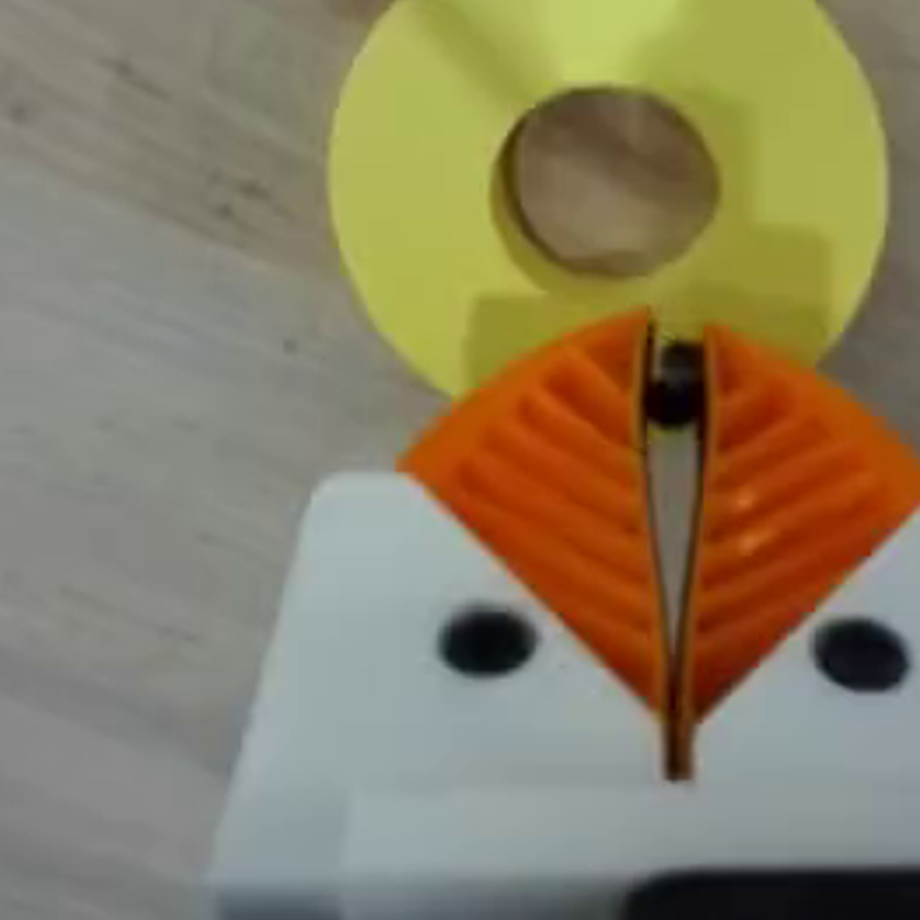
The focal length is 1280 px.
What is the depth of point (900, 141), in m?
0.217
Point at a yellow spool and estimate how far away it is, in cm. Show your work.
Location: (631, 1)
Edges: (331, 171), (878, 117)
Span in pixels = √((878 - 331)² + (171 - 117)²) = 550 px
Real span ≈ 8.7 cm
Distance = focal length × real span / span in pixels = 1280 × 8.7 / 550 = 20.2 cm
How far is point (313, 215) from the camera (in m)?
0.225
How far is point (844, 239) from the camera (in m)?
0.206
